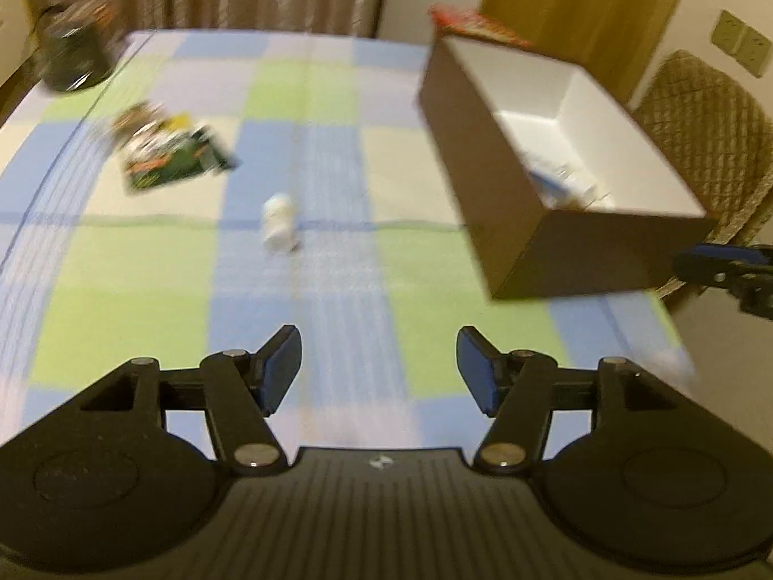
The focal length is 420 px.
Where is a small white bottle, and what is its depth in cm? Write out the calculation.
Pixel: (280, 222)
Opposite edges: (261, 223), (297, 222)
Span in the image = √((297 − 261)² + (223 − 222)²) = 36 px
True span ≈ 3.0 cm
Distance = focal length × true span ÷ span in the image = 420 × 3.0 ÷ 36 = 35.0 cm
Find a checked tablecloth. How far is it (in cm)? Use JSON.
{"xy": [333, 312], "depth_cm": 31.5}
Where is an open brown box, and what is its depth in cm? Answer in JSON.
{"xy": [508, 216], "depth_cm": 31.9}
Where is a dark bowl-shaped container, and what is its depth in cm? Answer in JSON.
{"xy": [77, 53], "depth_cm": 41.9}
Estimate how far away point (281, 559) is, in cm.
3.9
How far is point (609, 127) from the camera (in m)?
0.491
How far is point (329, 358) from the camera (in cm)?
28.8
